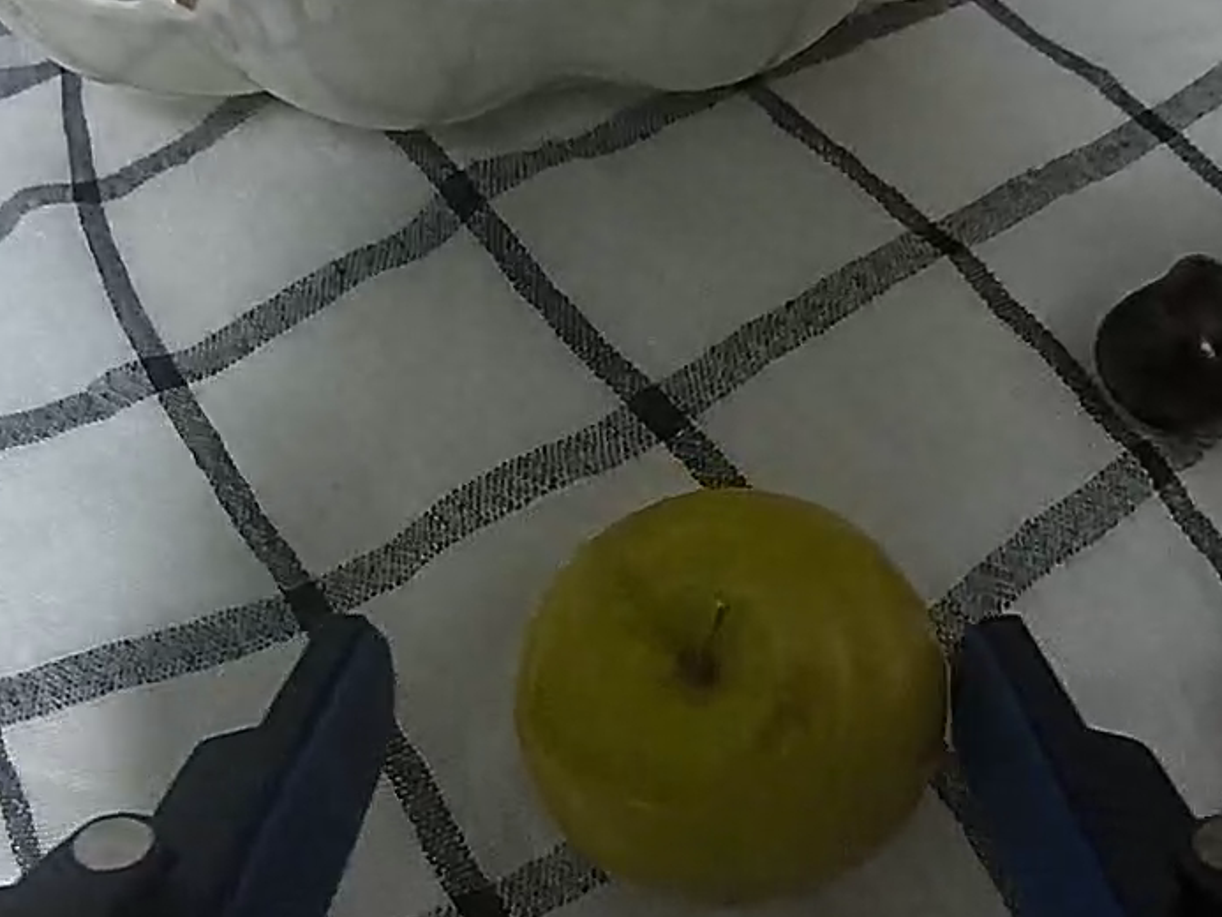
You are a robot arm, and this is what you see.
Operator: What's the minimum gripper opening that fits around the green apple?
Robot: 4.5 cm
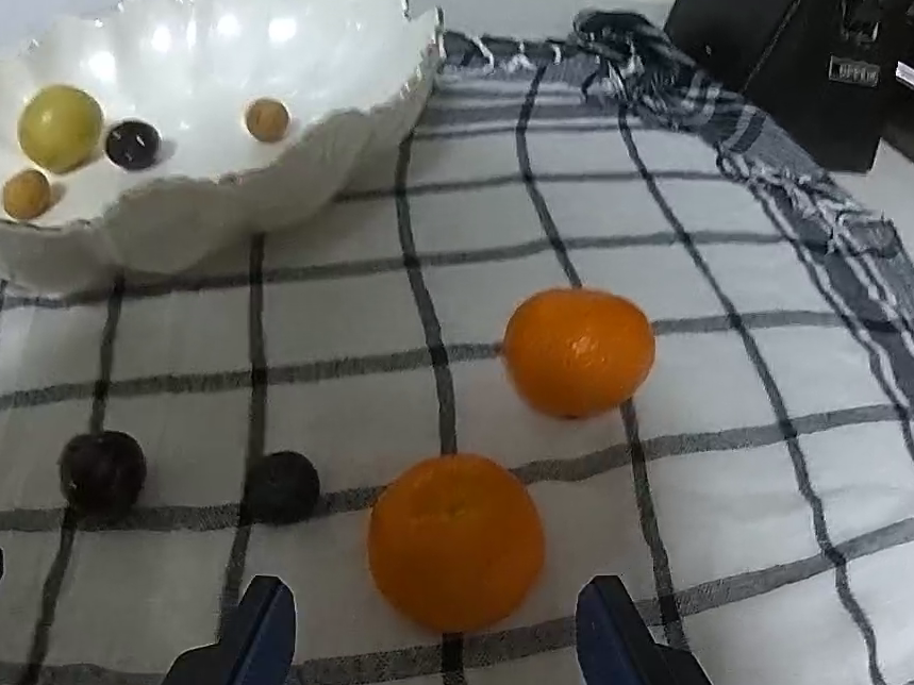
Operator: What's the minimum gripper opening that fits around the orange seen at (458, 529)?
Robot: 4.3 cm
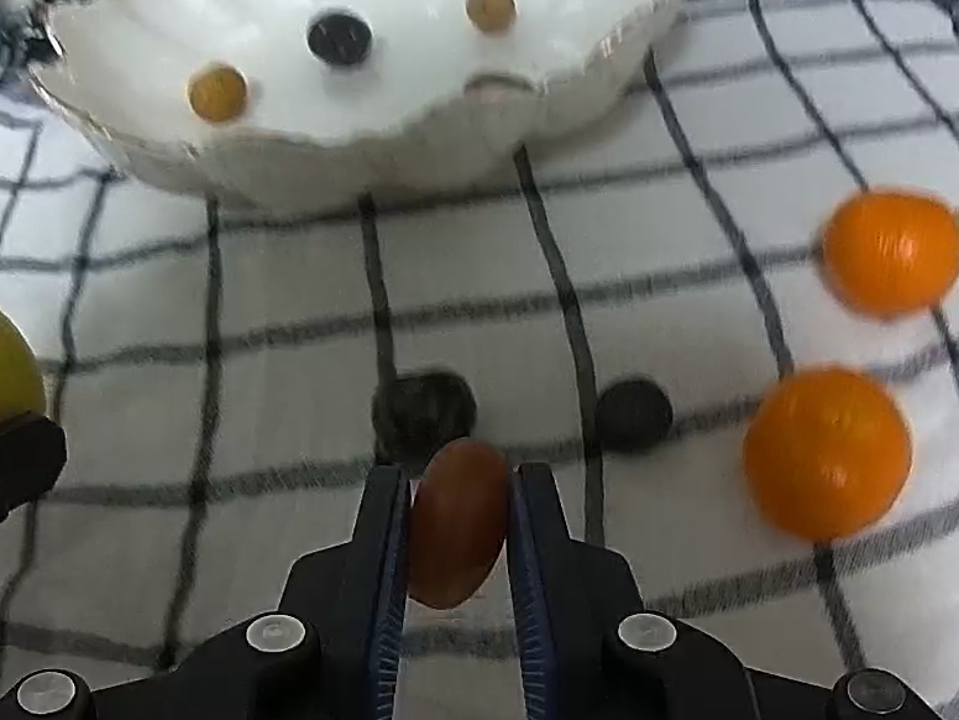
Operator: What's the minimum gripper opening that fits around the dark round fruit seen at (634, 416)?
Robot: 2.1 cm
